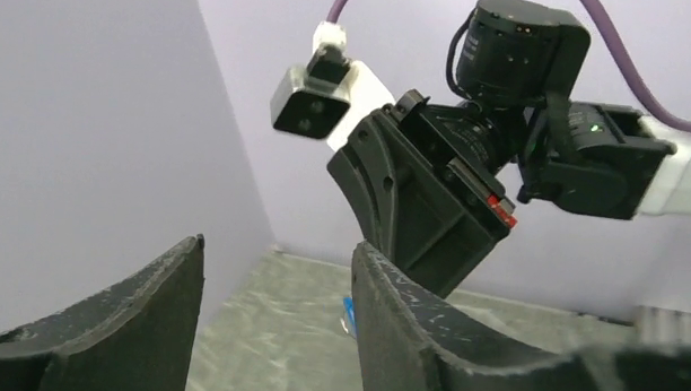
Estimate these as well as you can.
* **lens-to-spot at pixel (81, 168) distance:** 67.1 centimeters
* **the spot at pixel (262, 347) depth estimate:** 88.3 centimeters
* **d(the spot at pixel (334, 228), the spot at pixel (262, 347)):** 28.4 centimeters
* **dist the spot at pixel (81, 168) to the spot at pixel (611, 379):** 75.4 centimeters
